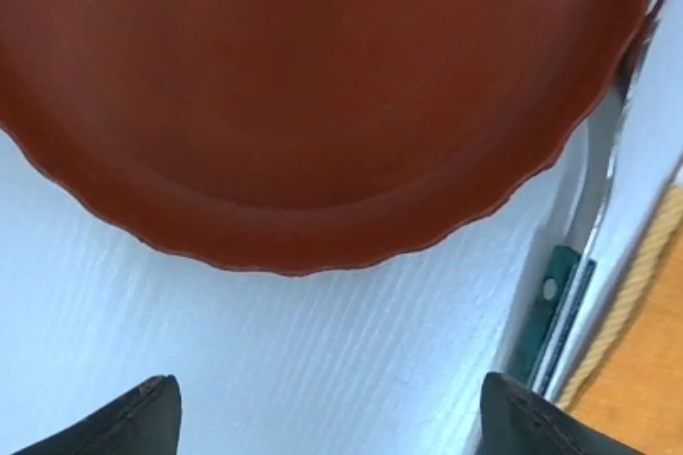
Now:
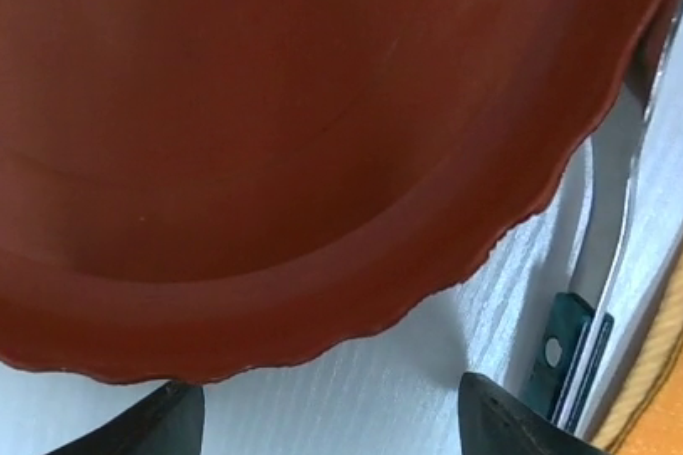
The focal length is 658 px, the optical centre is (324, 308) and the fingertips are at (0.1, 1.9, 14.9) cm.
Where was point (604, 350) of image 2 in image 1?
[587, 290]
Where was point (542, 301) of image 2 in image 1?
[543, 251]
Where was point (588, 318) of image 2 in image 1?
[576, 261]
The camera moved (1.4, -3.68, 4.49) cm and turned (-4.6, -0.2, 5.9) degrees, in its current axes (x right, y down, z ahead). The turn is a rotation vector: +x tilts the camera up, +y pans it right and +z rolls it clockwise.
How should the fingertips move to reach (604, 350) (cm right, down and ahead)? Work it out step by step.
Same point in image 1: (587, 290)
Lens distortion: small
Without the rotation = (587, 290) rotated by (4.6, 0.2, -5.9) degrees = (586, 210)
Disparity in y = 210 − 350 = -140 px
Pixels from centre = 210 − 308 = -98 px
Depth = (focal length × move down − pixels from centre × move ahead) ÷ disparity = (658 × (-3.68) − (-98) × 4.49) ÷ (-140) = (-2421.44 − (-440.02)) ÷ (-140) = -1981.42 ÷ (-140) = 14.2 cm
Right of the camera = (x − centre x) × depth ÷ focal length = (604 − 324) × 14.2 ÷ 658 = 6.0 cm
Down from the camera = (y − centre y) × depth ÷ focal length = (350 − 308) × 14.2 ÷ 658 = 0.9 cm
From the fingertips = (right, down, depth) − fingertips = (6.0, 0.9, 14.2) − (0.1, 1.9, 14.9) = (5.9, -1.0, -0.7) cm
Between the fingers? no
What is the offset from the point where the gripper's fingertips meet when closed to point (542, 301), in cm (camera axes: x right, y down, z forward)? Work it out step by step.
Same point in image 1: (543, 251)
Lens distortion: small
Without the rotation = (543, 251) rotated by (4.6, 0.2, -5.9) degrees = (538, 175)
Disparity in y = 175 − 301 = -126 px
Pixels from centre = 175 − 308 = -133 px
Depth = (focal length × move down − pixels from centre × move ahead) ÷ disparity = (658 × (-3.68) − (-133) × 4.49) ÷ (-126) = (-2421.44 − (-597.17)) ÷ (-126) = -1824.27 ÷ (-126) = 14.5 cm
Right of the camera = (x − centre x) × depth ÷ focal length = (542 − 324) × 14.5 ÷ 658 = 4.8 cm
Down from the camera = (y − centre y) × depth ÷ focal length = (301 − 308) × 14.5 ÷ 658 = -0.2 cm
From the fingertips = (right, down, depth) − fingertips = (4.8, -0.2, 14.5) − (0.1, 1.9, 14.9) = (4.7, -2.1, -0.4) cm
Between the fingers? maybe
